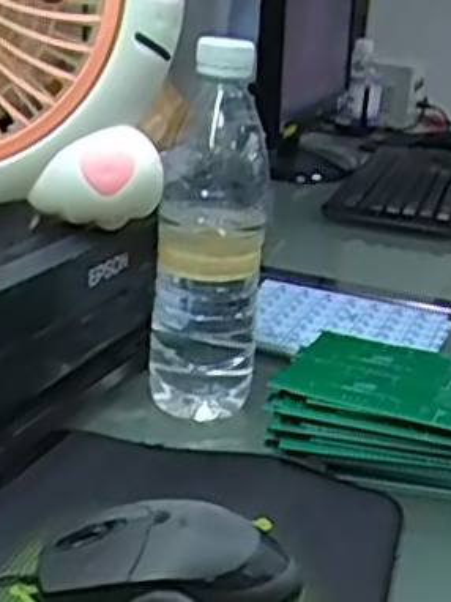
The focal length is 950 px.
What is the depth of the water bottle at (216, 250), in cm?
57.4
